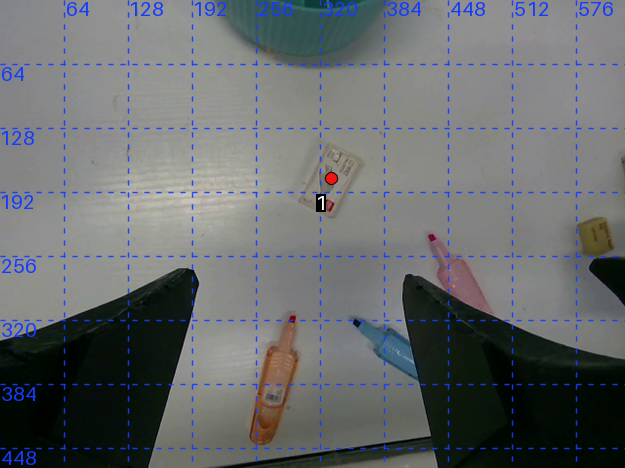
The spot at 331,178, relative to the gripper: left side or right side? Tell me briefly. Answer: It's right for the spot at 331,178.
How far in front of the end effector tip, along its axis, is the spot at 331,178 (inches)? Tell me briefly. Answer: 6.0 inches or so.
